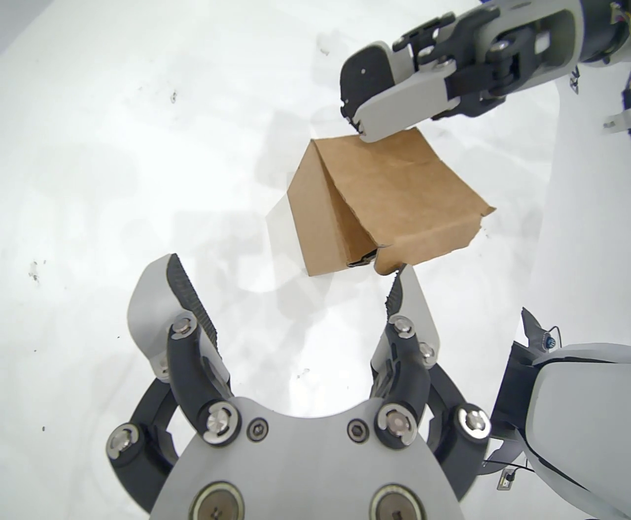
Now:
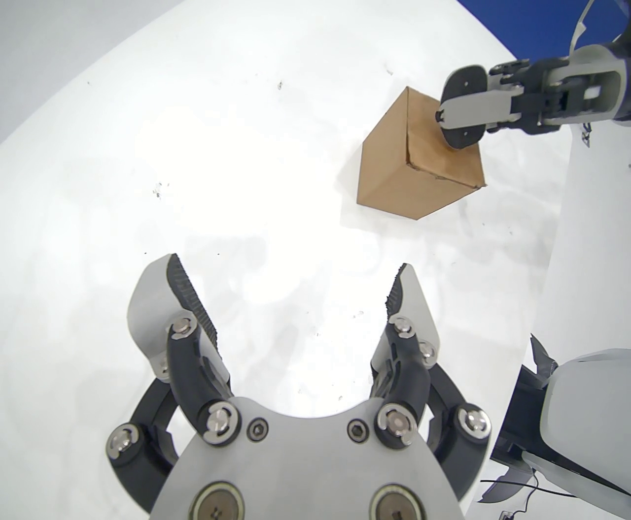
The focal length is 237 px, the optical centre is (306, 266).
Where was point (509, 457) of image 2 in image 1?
[503, 428]
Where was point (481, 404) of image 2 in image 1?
hidden
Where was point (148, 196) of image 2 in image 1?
[25, 278]
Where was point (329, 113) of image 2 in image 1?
[246, 121]
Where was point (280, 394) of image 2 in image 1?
hidden
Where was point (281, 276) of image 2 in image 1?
hidden
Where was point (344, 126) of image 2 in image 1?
[267, 136]
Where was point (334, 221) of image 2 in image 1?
[263, 265]
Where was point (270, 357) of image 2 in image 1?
hidden
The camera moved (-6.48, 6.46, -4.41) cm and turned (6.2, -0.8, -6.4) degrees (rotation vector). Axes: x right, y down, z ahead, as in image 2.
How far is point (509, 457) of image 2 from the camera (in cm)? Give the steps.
In image 1: (503, 428)
Lens distortion: too large to triangulate
Depth by eye ≈ 65.7 cm
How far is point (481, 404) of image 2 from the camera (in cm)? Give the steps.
In image 1: hidden, so can't triangulate
Depth by eye ≈ 26.7 cm
